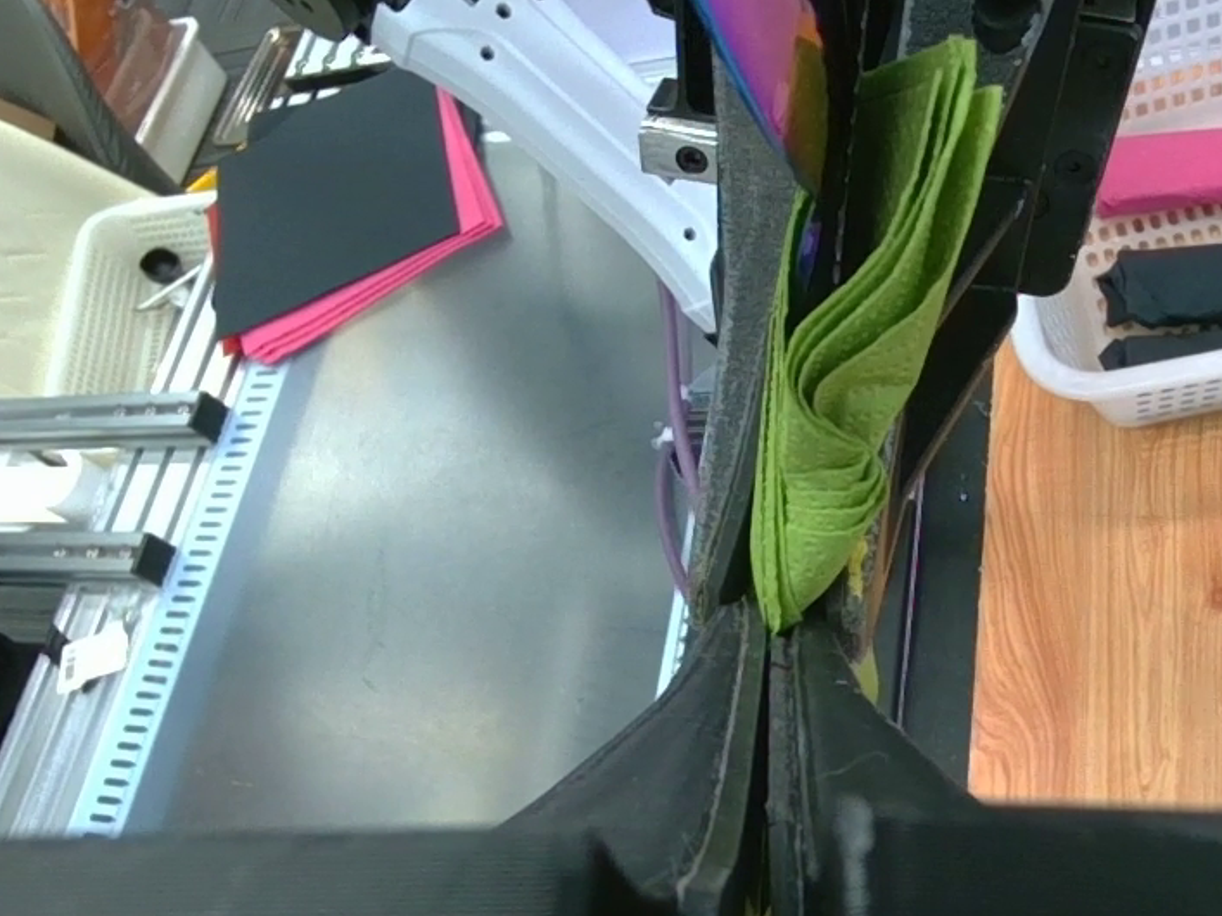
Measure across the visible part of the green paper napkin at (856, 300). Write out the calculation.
Real span ≈ 6.7 cm
Endpoints: (762, 608), (935, 46)
Span in the image = √((935 − 762)² + (608 − 46)²) = 588 px
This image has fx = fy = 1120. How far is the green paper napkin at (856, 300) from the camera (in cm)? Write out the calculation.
Distance from the camera = focal length × real span ÷ span in the image = 1120 × 6.7 ÷ 588 = 12.8 cm
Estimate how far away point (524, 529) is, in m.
0.676
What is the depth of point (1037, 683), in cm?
54.3
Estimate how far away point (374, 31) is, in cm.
44.7
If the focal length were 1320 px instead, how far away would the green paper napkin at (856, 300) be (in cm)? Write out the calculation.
Distance from the camera = focal length × real span ÷ span in the image = 1320 × 6.7 ÷ 588 = 15.0 cm
